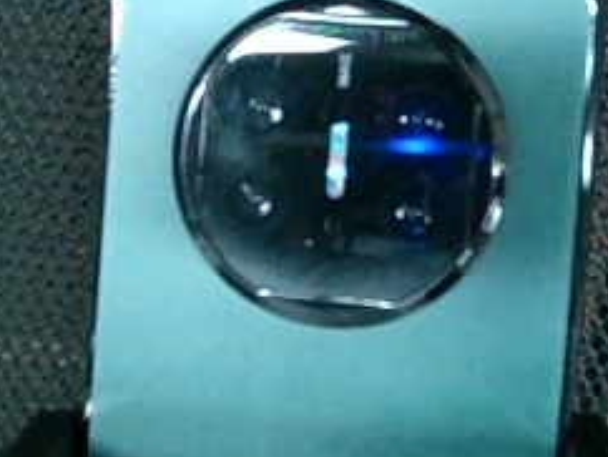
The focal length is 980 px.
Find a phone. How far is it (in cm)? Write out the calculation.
Location: (347, 164)
Opposite edges: (95, 321), (567, 351)
Apparent size = √((567 − 95)² + (351 − 321)²) = 473 px
Actual size ≈ 6.8 cm
Depth = focal length × actual size / apparent size = 980 × 6.8 / 473 = 14.1 cm
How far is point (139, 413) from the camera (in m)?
0.140
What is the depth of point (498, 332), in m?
0.138
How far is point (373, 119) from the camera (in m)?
0.135
